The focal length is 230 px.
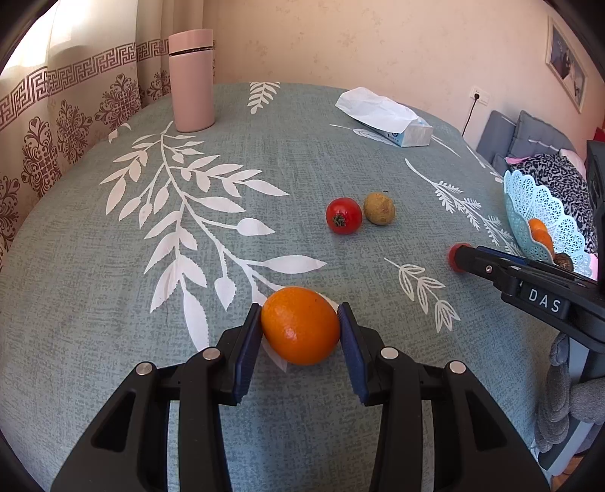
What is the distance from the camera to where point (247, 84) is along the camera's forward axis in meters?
0.405

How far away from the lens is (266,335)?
10.7 cm

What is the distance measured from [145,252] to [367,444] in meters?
0.191

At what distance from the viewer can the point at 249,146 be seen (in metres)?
0.256

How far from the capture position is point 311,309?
0.340ft

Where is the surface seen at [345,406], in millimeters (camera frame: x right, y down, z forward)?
(24, 82, 100)

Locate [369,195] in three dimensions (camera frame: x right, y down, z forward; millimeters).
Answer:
(60, -46, 189)

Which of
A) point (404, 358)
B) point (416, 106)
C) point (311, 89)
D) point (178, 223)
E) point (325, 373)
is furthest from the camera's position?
point (416, 106)

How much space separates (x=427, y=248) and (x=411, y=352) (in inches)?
3.92

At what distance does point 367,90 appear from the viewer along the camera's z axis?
1.009ft

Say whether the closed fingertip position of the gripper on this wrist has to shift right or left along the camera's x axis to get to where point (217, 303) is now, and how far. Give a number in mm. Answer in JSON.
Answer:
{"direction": "left", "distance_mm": 50}

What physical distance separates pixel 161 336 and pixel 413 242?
8.04 inches

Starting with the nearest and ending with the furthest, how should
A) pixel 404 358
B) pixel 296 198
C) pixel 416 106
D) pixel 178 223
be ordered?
pixel 404 358 < pixel 178 223 < pixel 296 198 < pixel 416 106

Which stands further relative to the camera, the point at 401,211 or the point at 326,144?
the point at 326,144

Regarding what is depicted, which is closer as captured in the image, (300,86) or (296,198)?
(296,198)

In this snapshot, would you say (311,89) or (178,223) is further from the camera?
(311,89)

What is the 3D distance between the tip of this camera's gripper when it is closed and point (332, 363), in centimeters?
3.6

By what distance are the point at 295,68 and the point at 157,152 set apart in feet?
3.291

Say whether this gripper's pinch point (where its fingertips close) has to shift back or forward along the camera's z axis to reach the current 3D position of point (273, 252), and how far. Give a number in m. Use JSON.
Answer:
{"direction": "forward", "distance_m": 0.033}

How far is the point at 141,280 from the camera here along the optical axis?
0.133 m

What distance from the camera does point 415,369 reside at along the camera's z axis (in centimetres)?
6.4

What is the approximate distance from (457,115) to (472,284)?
1.497 metres

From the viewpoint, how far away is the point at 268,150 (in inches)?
10.00

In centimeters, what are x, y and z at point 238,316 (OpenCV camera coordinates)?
(-3.6, 3.9, 13.0)

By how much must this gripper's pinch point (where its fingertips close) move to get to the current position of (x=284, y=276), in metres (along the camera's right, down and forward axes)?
(-0.010, -0.017, 0.021)

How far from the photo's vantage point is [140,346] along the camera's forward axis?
105 mm

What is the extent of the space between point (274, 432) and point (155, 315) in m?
0.096
